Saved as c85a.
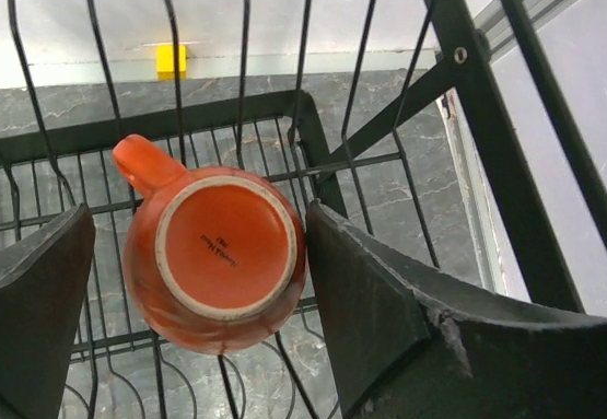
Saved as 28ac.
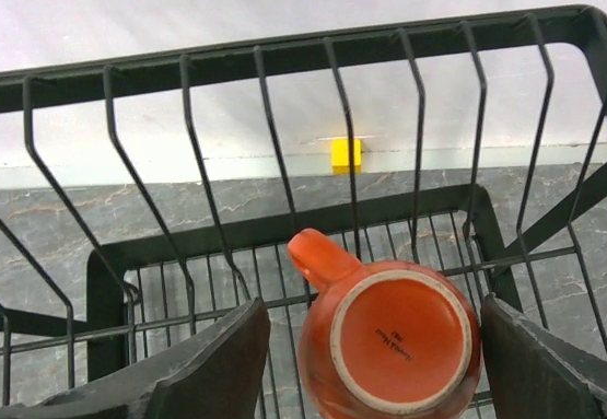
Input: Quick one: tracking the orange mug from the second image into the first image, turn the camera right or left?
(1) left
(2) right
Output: (1)
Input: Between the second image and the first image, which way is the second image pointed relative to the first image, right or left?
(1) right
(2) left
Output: (2)
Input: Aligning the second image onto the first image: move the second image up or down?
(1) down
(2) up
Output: (2)
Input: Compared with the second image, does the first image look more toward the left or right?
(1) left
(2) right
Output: (2)
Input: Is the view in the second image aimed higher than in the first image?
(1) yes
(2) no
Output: (1)
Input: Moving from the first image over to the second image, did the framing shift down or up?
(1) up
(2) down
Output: (1)
